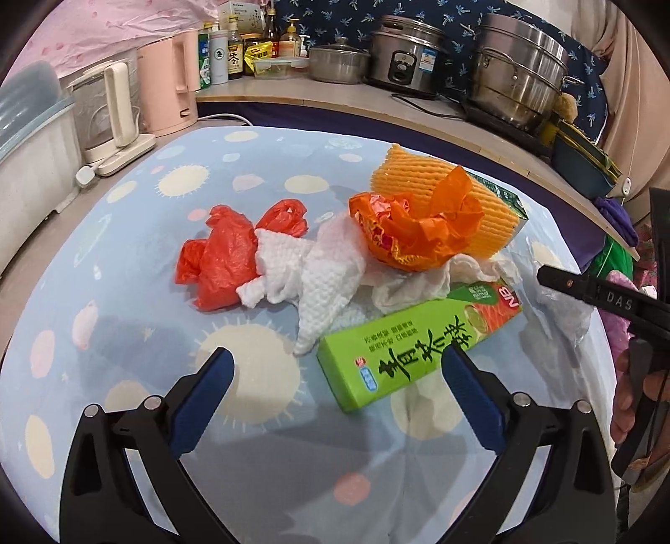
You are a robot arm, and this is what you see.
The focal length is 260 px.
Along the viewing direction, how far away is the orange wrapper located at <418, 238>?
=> 10.7 cm
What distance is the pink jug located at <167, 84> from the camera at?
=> 34.7 cm
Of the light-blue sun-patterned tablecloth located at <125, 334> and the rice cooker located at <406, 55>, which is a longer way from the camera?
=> the rice cooker
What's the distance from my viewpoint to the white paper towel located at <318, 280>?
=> 13.7 cm
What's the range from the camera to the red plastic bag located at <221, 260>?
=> 14.3 cm
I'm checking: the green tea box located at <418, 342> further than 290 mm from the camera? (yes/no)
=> no
